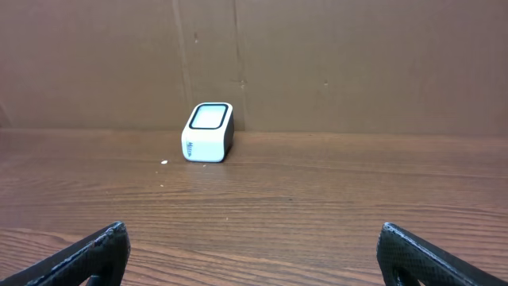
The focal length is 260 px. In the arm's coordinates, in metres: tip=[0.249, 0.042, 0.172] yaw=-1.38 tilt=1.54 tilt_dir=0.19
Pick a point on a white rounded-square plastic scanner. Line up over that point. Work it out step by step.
White rounded-square plastic scanner: pixel (209, 130)
Spot straight below the gripper: below the image
Offset right in the image ≈ -0.095 m
Offset up in the image ≈ 0.407 m
Image right, in the arm's axes = (cos(yaw), sin(yaw)) = (cos(-1.38), sin(-1.38)) = (0.190, -0.982)
Image up, in the arm's axes = (-sin(yaw), cos(yaw)) = (0.982, 0.190)
Move = offset right × image right + offset up × image up = -0.095 × (0.190, -0.982) + 0.407 × (0.982, 0.190) = (0.382, 0.171) m
Target = tip + move = (0.249, 0.042) + (0.382, 0.171) = (0.631, 0.213) m
Length of the move = √(0.382² + 0.171²) = 0.419 m
Lined up before moving (within 0.02 m)? 0.419 ≥ 0.02, so no
